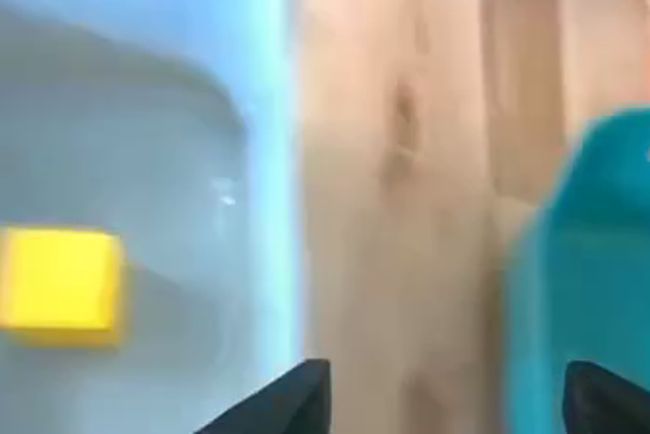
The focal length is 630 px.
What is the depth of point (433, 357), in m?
0.244
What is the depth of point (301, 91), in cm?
25.6
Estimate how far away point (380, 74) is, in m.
0.272
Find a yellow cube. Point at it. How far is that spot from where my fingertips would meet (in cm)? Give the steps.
Where the fingertips would meet: pixel (459, 392), depth: about 11.0 cm
Yellow cube: pixel (56, 274), depth: about 18.3 cm
Ahead = object depth - fingertip depth = 18.3 - 11.0 = 7.3 cm
Right of the fingertips: about -11.2 cm
Down from the fingertips: about -2.2 cm
Straight-line distance = sqrt(ahead^2 + right^2 + down^2) = sqrt(7.3^2 + (-11.2)^2 + (-2.2)^2) = 13.5 cm
